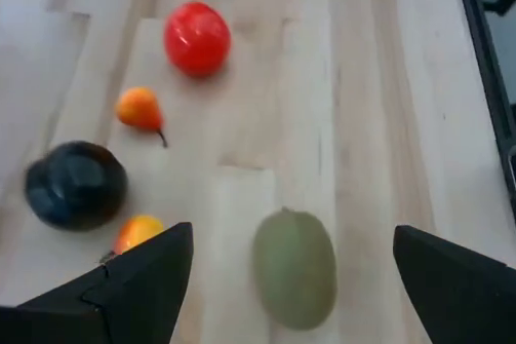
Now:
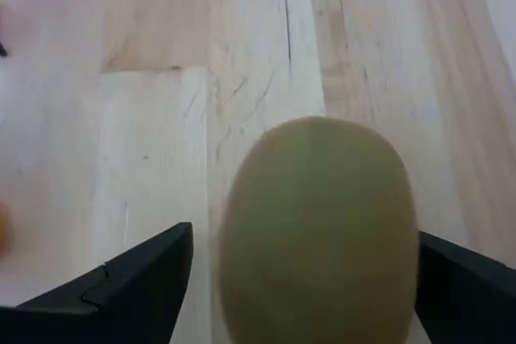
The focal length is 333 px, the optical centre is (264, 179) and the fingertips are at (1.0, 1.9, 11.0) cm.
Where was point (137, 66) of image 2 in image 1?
[239, 164]
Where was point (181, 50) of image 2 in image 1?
[262, 159]
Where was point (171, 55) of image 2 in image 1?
[257, 161]
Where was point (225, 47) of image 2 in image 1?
[286, 162]
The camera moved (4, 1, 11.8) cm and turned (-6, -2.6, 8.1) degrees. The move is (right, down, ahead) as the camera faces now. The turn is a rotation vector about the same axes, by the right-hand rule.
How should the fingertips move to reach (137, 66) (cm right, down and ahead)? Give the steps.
Same point in image 1: (239, 164)
Lens distortion: small
Corrected for the turn = (239, 164) rotated by (6, 2.6, -8.1) degrees = (250, 132)
Parallax in x = 250 - 137 = 113 px
Pixels from centre = 250 - 264 = -14 px
Depth = (focal length * move right - pixels from centre * move ahead) / parallax = (333 * 4 - (-14) * 11.8) / 113 = (1332 - (-165.2)) / 113 = 1497.2 / 113 = 13.2 cm
Right of the camera = (x - centre x) * depth / focal length = (137 - 264) * 13.2 / 333 = -5.0 cm
Down from the camera = (y - centre y) * depth / focal length = (66 - 179) * 13.2 / 333 = -4.5 cm
From the fingertips = (right, down, depth) - fingertips = (-5.0, -4.5, 13.2) - (1.0, 1.9, 11.0) = (-6.0, -6.4, 2.2) cm
Would closing now pinch that exact spot? no
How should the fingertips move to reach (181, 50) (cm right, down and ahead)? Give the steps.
Same point in image 1: (262, 159)
Lens distortion: small
Corrected for the turn = (262, 159) rotated by (6, 2.6, -8.1) degrees = (272, 123)
Parallax in x = 272 - 181 = 91 px
Pixels from centre = 272 - 264 = 8 px
Depth = (focal length * move right - pixels from centre * move ahead) / parallax = (333 * 4 - 8 * 11.8) / 91 = (1332 - 94.4) / 91 = 1237.6 / 91 = 13.6 cm
Right of the camera = (x - centre x) * depth / focal length = (181 - 264) * 13.6 / 333 = -3.4 cm
Down from the camera = (y - centre y) * depth / focal length = (50 - 179) * 13.6 / 333 = -5.3 cm
From the fingertips = (right, down, depth) - fingertips = (-3.4, -5.3, 13.6) - (1.0, 1.9, 11.0) = (-4.4, -7.2, 2.6) cm
Would closing now pinch that exact spot? no
